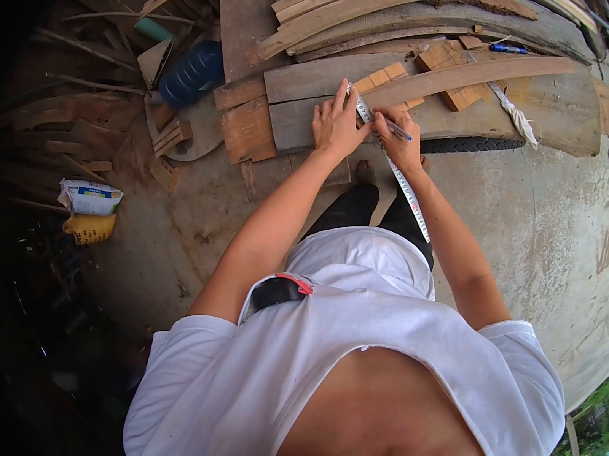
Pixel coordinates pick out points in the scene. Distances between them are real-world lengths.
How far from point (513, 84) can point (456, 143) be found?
0.254 metres

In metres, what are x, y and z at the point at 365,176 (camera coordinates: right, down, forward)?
(0.296, -0.259, 1.116)

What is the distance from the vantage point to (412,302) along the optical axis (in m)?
0.181

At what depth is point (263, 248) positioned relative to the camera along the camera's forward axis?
280mm

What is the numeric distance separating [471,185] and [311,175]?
1.070 m

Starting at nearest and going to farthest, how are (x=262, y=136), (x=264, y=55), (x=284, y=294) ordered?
(x=284, y=294) → (x=264, y=55) → (x=262, y=136)

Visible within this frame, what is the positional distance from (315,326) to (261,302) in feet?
0.192

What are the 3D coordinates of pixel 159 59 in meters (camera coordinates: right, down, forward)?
(-0.880, -0.958, 0.890)

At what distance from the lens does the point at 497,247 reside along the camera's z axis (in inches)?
40.57

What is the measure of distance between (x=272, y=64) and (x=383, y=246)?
0.525 metres

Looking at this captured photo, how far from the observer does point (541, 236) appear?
0.881 m

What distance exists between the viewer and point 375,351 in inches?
7.34

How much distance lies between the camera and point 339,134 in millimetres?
378

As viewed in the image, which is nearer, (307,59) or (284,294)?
(284,294)

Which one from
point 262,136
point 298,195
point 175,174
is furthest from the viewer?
point 175,174

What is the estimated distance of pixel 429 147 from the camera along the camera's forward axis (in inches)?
22.94

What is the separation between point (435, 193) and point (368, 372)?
287mm

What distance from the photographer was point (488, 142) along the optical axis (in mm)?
471

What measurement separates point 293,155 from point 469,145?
19.34 inches

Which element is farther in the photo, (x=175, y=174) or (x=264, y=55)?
(x=175, y=174)

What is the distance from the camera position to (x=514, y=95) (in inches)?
12.73

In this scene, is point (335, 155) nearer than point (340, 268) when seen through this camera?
No

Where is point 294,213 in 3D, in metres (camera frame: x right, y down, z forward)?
(-0.013, -0.019, 0.317)
